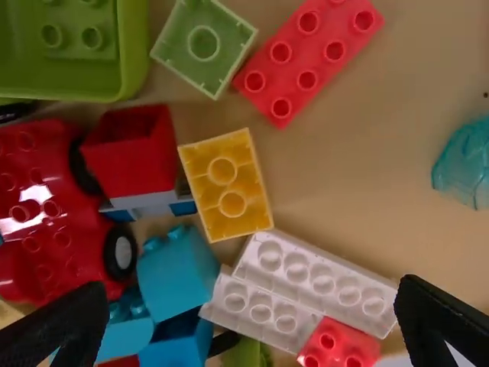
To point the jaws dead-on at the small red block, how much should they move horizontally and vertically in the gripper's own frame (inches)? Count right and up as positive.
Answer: [1.8, -2.9]
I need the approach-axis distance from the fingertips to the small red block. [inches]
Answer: 1.4
